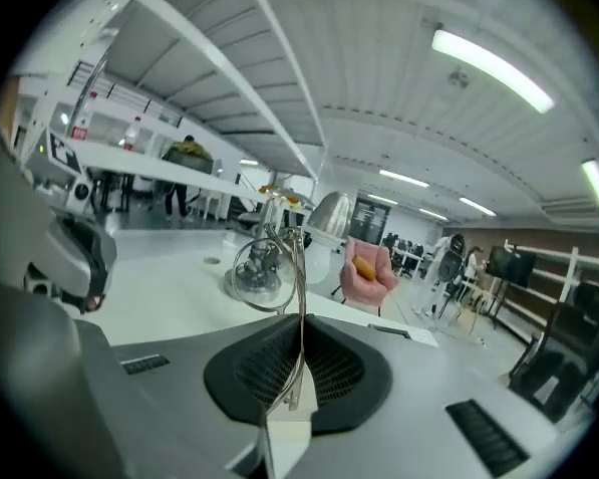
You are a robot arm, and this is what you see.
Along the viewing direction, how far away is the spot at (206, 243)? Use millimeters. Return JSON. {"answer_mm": 923}
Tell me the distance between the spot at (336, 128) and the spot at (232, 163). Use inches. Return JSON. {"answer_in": 96.4}
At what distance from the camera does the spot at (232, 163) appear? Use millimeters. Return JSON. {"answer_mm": 3186}
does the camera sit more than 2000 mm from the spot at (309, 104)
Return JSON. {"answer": false}
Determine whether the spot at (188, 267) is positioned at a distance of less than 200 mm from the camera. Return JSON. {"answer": false}
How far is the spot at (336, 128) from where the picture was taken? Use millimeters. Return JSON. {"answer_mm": 2521}
